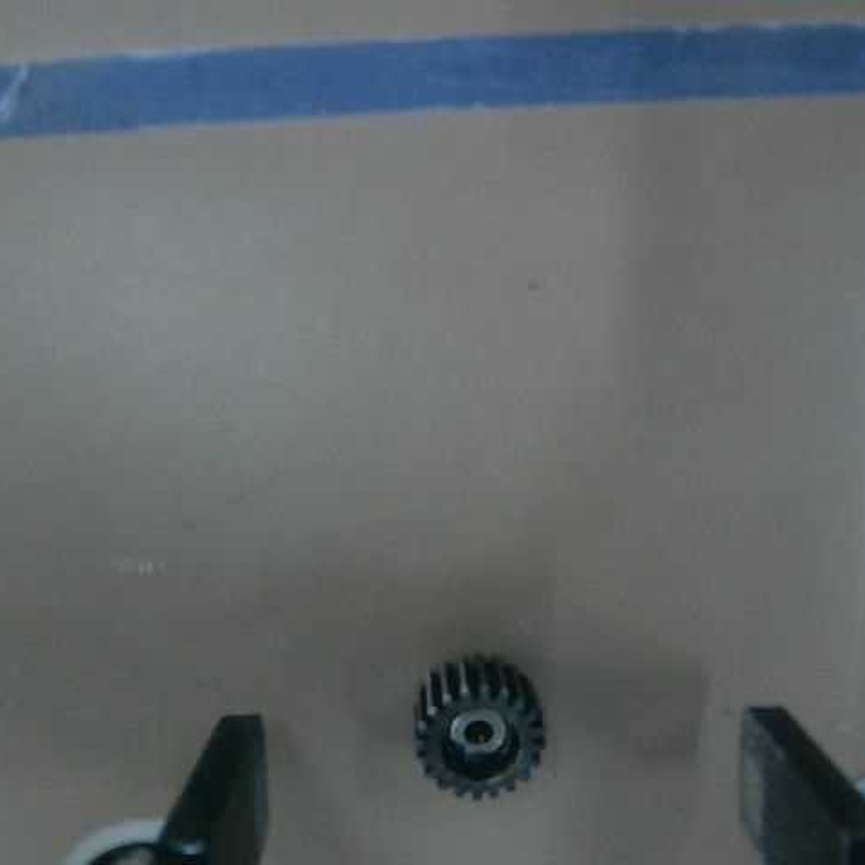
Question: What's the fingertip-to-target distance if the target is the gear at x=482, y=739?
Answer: approx. 1.6 cm

